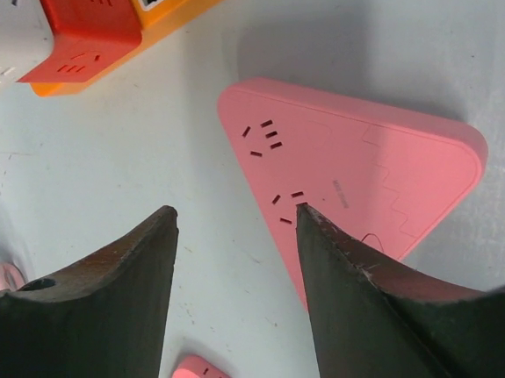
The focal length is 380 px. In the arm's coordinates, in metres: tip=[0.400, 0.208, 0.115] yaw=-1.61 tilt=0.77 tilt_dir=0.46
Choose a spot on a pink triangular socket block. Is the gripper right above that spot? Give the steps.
Pink triangular socket block: at (380, 162)
Spot straight below the gripper: (286, 176)
Offset right in the image ≈ 0.048 m
Offset up in the image ≈ 0.014 m
Image right, in the arm's axes = (cos(yaw), sin(yaw)) = (cos(-1.61), sin(-1.61)) = (-0.039, -0.999)
Image up, in the arm's axes = (-sin(yaw), cos(yaw)) = (0.999, -0.039)
Move = offset right · image right + offset up · image up = 0.048 · (-0.039, -0.999) + 0.014 · (0.999, -0.039) = (0.012, -0.048) m
Goal = tip + move = (0.400, 0.208) + (0.012, -0.048) = (0.412, 0.160) m
Length of the move = √(0.012² + (-0.048)²) = 0.049 m
Lined up (within 0.02 m)? 0.049 ≥ 0.02, so no
